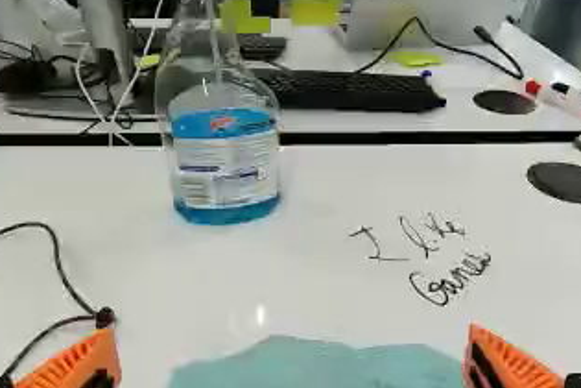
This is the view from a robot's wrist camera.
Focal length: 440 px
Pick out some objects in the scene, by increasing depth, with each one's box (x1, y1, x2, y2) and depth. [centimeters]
1. black keyboard: [255, 68, 446, 113]; 63.5 cm
2. yellow sticky note: [389, 50, 443, 68]; 81.7 cm
3. black keyboard: [131, 28, 288, 61]; 82.2 cm

